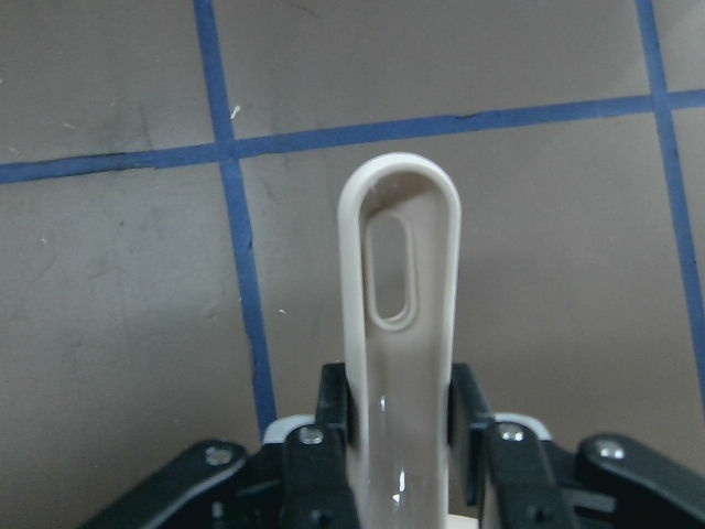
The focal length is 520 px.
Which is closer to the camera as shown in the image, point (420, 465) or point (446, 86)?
point (420, 465)

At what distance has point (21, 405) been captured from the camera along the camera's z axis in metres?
0.252

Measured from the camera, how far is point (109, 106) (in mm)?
262

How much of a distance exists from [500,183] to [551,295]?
0.066m

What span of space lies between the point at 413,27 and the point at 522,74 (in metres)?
0.064

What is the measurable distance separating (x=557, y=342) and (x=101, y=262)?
23.9cm

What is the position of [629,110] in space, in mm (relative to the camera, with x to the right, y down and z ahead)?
(147, -84, 282)

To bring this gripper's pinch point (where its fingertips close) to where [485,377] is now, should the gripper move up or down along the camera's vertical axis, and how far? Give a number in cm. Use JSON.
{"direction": "down", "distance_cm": 2.1}

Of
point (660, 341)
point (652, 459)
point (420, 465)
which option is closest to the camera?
point (652, 459)

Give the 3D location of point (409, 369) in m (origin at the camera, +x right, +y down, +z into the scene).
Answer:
(0.014, 0.031, 0.151)

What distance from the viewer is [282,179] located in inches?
10.50

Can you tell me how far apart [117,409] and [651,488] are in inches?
9.49

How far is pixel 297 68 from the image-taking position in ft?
0.885

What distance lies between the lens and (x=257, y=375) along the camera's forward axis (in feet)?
0.858

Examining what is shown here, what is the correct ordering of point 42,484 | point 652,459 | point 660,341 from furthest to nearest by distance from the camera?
point 660,341
point 42,484
point 652,459

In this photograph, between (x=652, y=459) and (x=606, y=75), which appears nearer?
(x=652, y=459)

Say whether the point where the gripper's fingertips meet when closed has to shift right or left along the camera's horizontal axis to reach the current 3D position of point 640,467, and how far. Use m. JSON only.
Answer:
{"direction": "right", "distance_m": 0.041}

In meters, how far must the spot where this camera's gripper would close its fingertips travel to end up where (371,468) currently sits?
0.027

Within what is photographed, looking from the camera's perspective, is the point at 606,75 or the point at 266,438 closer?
the point at 266,438

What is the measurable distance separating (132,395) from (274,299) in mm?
85

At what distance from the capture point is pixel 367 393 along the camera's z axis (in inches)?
6.18

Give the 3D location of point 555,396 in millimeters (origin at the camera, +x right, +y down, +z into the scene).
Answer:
(103, 70, 272)

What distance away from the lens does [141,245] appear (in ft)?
0.852

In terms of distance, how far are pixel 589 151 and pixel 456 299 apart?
11.0 cm

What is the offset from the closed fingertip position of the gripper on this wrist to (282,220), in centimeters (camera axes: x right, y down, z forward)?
(-5.2, -6.0, 10.7)

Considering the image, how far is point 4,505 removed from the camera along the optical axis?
25.0 centimetres

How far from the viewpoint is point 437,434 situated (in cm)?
15.1
